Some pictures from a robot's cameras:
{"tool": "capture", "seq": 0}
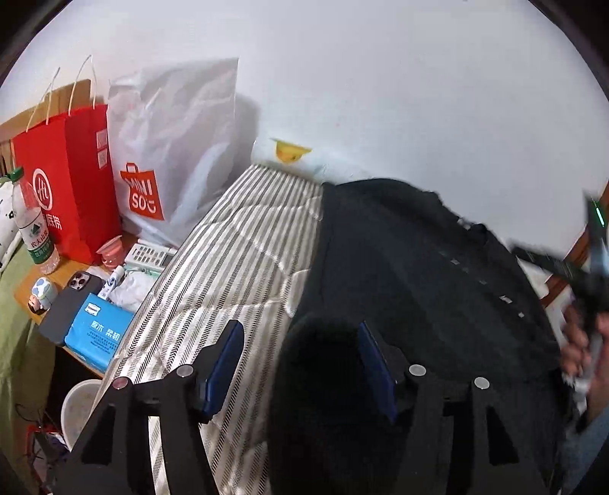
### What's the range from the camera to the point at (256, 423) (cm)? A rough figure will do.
Around 12 cm.

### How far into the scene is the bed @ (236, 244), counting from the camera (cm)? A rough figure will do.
Around 22 cm.

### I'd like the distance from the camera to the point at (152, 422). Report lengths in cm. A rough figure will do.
Around 9 cm.

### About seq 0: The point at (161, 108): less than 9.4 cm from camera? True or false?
False.

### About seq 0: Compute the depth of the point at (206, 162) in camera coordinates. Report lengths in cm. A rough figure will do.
Around 31 cm.

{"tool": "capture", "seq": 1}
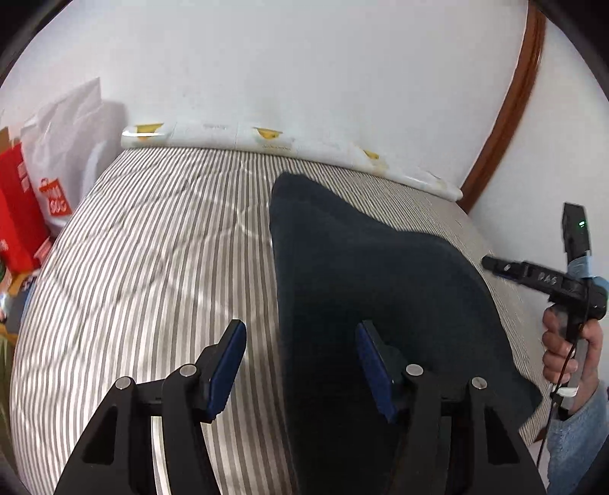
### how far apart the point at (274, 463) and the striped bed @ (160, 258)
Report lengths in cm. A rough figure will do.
Around 20 cm.

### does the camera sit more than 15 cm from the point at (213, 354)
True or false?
False.

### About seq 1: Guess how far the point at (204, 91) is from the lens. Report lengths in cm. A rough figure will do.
Around 34 cm.

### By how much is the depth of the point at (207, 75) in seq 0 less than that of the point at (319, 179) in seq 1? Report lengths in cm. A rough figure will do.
18 cm.

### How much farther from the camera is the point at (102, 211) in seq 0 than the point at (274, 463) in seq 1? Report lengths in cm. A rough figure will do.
18 cm.

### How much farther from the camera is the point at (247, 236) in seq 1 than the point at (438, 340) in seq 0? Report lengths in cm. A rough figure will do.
6 cm.

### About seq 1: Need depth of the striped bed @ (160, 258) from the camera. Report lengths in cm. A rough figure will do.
Around 20 cm.

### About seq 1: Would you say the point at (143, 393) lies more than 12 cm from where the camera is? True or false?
False.

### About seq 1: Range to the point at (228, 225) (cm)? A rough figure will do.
Around 26 cm.

